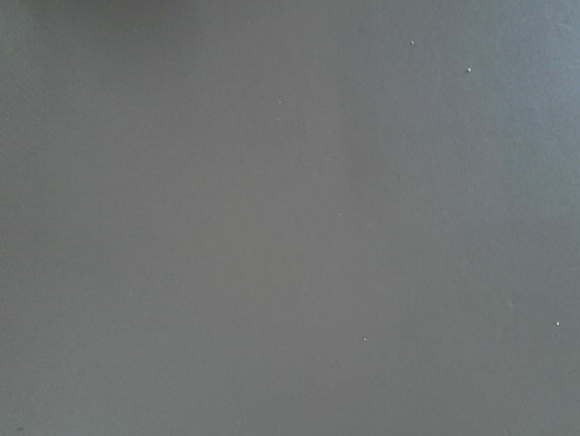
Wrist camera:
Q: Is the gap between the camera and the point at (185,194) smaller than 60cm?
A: Yes.
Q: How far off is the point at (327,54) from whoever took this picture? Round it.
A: Somewhere near 30cm.
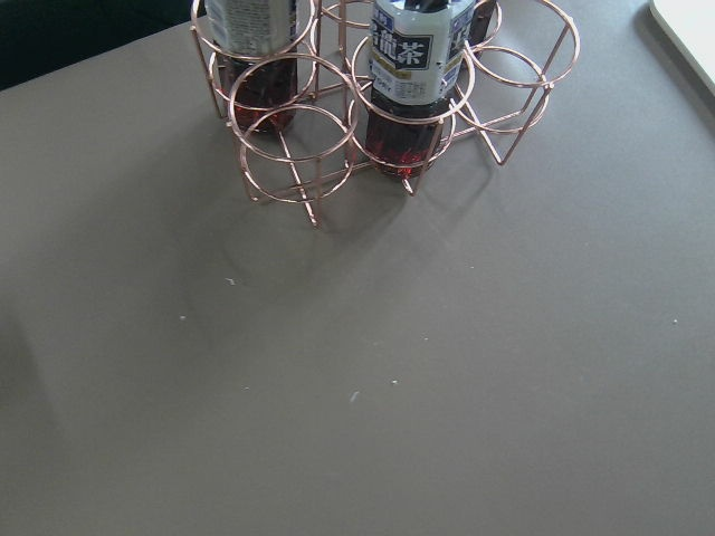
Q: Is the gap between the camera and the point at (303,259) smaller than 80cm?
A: Yes.
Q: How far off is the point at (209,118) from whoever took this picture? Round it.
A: Somewhere near 47cm.
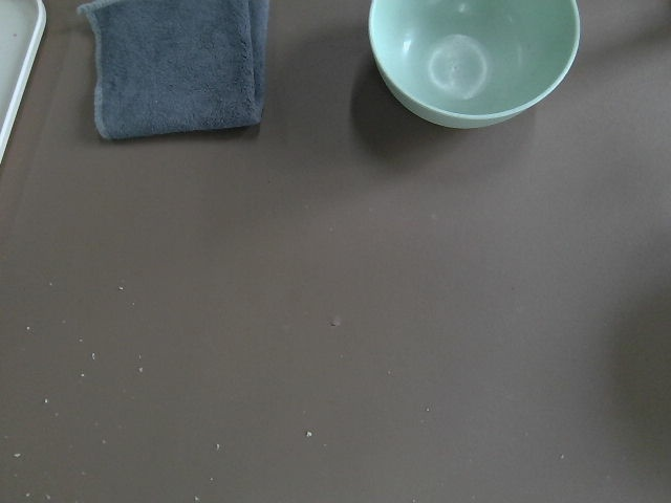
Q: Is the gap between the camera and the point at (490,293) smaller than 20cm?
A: No.
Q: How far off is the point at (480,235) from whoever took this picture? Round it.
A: Somewhere near 35cm.
